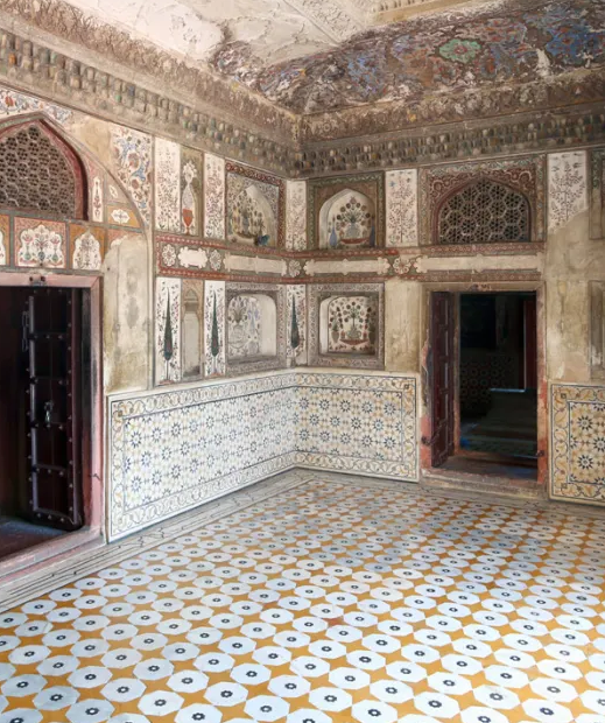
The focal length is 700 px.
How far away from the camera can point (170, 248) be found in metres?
4.99

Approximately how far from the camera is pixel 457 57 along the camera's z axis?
5132 millimetres

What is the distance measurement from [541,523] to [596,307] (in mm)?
1658

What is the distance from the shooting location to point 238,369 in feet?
19.2

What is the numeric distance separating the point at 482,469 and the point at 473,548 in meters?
1.76

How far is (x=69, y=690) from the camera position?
2888mm

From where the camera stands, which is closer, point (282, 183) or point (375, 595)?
point (375, 595)

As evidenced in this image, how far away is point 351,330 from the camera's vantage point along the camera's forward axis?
6.50 m

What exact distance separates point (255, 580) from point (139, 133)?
2944mm

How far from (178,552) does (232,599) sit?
80 centimetres

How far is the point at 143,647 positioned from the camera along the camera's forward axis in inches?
128

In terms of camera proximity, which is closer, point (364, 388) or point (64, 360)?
point (64, 360)

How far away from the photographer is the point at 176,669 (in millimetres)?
3075

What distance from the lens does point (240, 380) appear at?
5.80m

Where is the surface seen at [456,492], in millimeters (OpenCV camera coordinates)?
(1252, 1053, 5977)

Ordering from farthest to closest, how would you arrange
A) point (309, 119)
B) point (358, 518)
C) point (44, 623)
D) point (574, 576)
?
1. point (309, 119)
2. point (358, 518)
3. point (574, 576)
4. point (44, 623)

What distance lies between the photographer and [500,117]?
5.57m

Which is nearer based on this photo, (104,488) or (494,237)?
(104,488)

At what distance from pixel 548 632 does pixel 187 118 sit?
156 inches

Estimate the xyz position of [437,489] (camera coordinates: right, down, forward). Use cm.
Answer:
(112, 104, 608)

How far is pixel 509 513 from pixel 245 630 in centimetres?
269

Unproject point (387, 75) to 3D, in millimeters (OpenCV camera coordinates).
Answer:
(684, -2295, 5446)

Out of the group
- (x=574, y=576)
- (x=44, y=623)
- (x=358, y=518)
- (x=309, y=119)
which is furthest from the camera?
(x=309, y=119)
